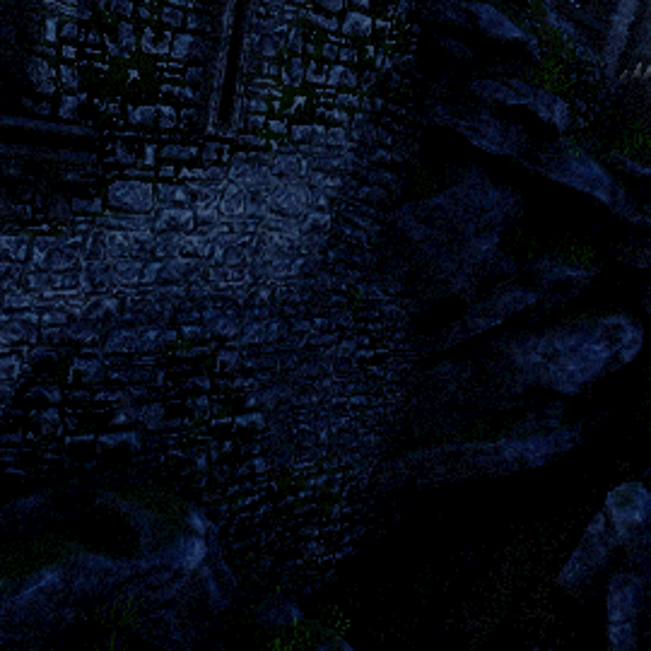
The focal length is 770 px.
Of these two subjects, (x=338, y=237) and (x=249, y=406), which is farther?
(x=338, y=237)

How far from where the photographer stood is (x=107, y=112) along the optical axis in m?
11.5

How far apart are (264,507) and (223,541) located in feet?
4.04

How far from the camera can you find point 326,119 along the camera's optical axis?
14.9 meters

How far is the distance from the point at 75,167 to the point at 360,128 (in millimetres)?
6558

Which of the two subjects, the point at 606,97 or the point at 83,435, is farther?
the point at 606,97

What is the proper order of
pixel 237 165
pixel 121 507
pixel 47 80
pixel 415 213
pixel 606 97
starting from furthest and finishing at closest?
1. pixel 606 97
2. pixel 415 213
3. pixel 237 165
4. pixel 121 507
5. pixel 47 80

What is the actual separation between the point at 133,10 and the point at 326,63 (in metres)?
4.17

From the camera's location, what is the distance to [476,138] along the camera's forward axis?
16725 millimetres

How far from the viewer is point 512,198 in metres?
18.3

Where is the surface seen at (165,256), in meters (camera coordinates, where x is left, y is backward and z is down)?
(2.78, -13.12, -1.14)

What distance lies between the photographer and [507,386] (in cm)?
1871

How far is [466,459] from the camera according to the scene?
719 inches

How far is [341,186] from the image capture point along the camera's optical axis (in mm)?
15840

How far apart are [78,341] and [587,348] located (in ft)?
37.9

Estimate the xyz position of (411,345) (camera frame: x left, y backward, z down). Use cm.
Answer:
(-193, -1837, 54)

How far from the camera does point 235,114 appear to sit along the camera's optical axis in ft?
43.1

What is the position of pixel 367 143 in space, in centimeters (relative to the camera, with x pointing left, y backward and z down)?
(-76, -1585, -355)

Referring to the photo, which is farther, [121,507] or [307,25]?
[307,25]

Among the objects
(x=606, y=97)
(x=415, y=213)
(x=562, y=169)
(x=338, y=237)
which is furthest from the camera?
(x=606, y=97)

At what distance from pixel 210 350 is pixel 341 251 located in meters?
3.78

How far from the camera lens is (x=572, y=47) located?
19248 mm

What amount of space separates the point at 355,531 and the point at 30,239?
10.8m
